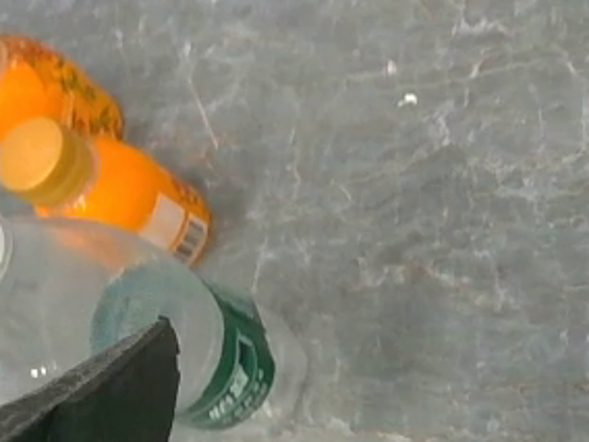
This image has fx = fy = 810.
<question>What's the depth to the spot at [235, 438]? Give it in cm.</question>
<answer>43.5 cm</answer>
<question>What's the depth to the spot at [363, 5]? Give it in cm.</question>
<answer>49.9 cm</answer>
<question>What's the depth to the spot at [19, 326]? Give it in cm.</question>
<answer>26.6 cm</answer>
